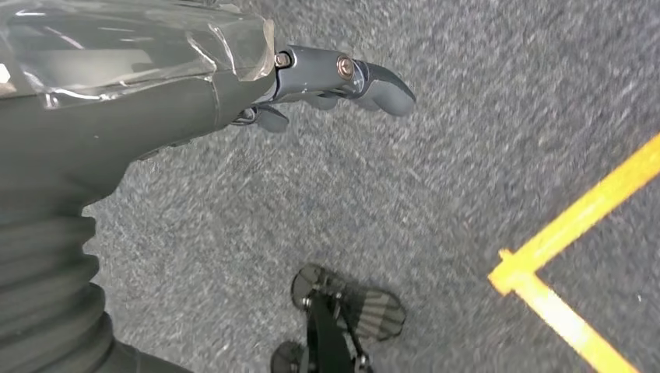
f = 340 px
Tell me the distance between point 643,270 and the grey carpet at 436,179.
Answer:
~0.269 m
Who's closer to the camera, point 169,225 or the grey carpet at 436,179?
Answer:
the grey carpet at 436,179
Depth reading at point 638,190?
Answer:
~0.414 m
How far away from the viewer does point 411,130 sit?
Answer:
~0.497 m
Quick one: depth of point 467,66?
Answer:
~0.479 m
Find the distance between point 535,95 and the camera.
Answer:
~0.453 m
